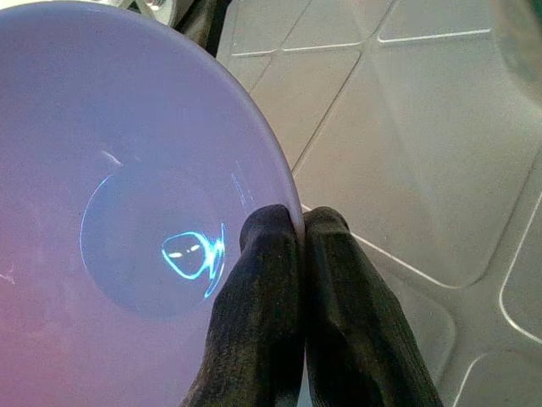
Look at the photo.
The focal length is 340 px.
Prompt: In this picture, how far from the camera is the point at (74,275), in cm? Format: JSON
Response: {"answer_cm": 14.6}

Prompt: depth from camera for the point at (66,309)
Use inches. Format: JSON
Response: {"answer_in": 5.6}

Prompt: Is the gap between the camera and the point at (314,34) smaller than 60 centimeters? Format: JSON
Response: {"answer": true}

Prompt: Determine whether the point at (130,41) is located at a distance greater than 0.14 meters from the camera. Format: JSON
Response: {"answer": false}

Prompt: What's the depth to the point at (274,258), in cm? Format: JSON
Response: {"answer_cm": 6.8}

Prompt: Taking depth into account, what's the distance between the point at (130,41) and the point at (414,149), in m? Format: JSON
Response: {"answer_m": 0.111}

